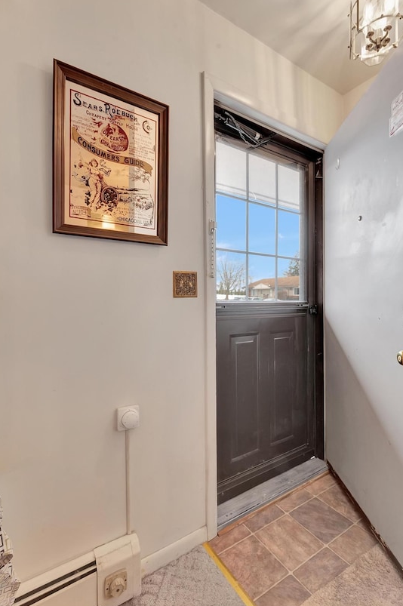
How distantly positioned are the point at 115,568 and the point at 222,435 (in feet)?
2.32

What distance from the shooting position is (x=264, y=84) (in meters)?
1.49

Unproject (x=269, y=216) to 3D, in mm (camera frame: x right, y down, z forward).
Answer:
(421, -540, 1747)

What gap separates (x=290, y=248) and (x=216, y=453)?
4.24 feet

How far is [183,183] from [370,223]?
2.96ft

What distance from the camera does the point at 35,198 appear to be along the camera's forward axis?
99 centimetres

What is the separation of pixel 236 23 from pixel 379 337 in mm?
1660

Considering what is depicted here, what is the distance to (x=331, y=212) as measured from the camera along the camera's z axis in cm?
172

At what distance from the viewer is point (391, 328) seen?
1187 millimetres

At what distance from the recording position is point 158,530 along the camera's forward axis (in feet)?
4.09

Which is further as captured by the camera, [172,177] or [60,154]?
[172,177]

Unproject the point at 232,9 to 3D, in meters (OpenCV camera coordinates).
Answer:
(0.15, -1.37, 1.30)

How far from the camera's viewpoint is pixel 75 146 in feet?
3.40

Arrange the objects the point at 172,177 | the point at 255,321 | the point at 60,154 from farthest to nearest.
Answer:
the point at 255,321
the point at 172,177
the point at 60,154

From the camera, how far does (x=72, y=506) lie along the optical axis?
1.08 metres

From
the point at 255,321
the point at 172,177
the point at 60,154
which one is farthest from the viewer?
the point at 255,321

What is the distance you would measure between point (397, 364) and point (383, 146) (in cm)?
93

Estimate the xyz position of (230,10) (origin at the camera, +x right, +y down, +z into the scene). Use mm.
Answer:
(139, -1375, 1306)

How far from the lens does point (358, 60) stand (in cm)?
157

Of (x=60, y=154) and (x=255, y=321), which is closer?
(x=60, y=154)

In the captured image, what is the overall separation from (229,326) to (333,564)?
1125 mm

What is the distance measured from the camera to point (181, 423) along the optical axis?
1301 millimetres
